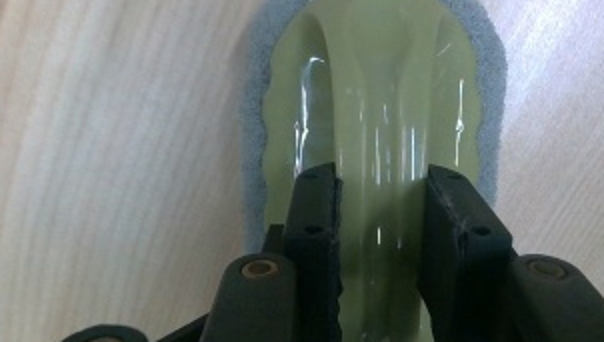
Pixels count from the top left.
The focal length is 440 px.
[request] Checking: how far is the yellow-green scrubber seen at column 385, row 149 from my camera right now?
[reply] about 10 cm
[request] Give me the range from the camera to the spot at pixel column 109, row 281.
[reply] about 17 cm
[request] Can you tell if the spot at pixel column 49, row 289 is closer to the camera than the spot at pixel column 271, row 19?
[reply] nope
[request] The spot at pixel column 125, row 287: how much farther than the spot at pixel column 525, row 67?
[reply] about 3 cm
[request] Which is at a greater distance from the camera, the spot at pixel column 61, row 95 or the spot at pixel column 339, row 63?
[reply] the spot at pixel column 61, row 95
